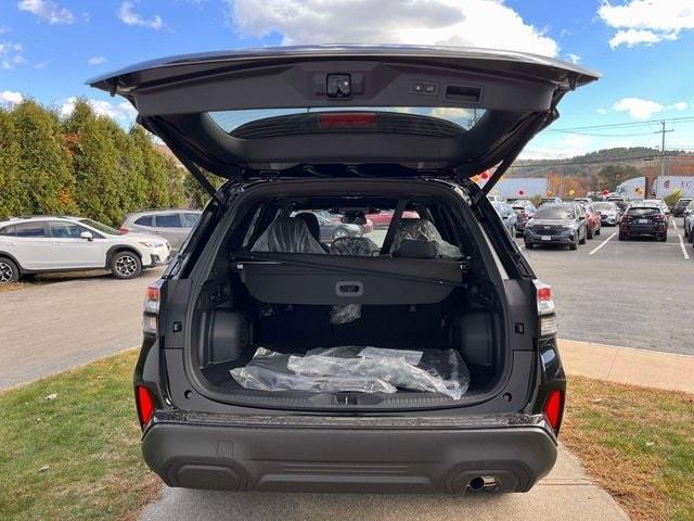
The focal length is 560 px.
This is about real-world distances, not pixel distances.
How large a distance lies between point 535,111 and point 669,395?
328 centimetres

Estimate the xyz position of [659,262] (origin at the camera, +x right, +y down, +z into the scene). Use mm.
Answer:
(8474, 44, 15172)

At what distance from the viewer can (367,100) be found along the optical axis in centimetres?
213

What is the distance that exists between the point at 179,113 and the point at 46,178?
14013 millimetres

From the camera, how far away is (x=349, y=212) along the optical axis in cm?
449

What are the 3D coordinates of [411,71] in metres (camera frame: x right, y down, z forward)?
(0.24, -0.70, 2.07)

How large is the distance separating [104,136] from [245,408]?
52.8ft

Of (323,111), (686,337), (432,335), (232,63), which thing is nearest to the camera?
(232,63)

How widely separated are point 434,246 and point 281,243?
101cm

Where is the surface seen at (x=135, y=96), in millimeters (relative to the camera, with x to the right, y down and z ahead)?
(-857, -664, 2264)

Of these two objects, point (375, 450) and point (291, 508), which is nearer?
point (375, 450)

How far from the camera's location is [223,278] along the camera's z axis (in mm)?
3156

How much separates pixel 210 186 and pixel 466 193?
1.38 meters

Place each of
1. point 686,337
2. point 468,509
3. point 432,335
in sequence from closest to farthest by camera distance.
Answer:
point 468,509 < point 432,335 < point 686,337

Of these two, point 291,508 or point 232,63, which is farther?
point 291,508

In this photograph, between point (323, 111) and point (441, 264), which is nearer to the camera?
point (323, 111)

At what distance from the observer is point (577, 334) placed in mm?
6789

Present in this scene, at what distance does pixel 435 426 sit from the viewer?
2182 mm

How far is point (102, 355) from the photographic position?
5.92 m

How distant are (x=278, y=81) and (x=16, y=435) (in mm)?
3212

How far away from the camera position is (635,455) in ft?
11.3

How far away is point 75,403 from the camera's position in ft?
14.3

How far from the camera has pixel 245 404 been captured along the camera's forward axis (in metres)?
2.36
